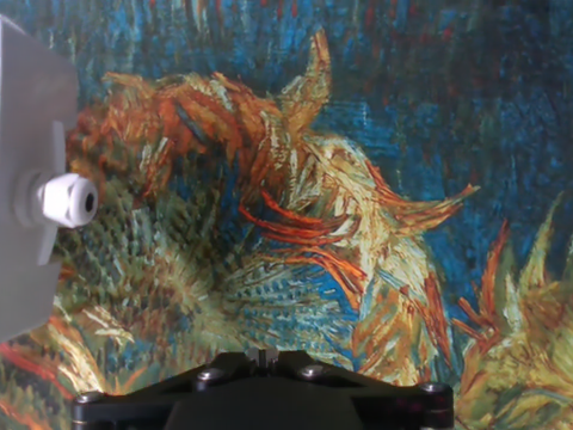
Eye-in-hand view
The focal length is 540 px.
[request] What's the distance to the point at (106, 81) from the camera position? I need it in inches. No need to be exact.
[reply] ~17 in
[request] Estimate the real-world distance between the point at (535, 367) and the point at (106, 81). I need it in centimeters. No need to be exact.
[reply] ~40 cm
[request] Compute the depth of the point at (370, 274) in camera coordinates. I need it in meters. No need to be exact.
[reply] ~0.42 m
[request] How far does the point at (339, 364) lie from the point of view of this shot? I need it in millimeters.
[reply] ~419 mm
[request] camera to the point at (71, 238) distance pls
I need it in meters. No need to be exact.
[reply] ~0.43 m
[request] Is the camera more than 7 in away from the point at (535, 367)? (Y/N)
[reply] Y
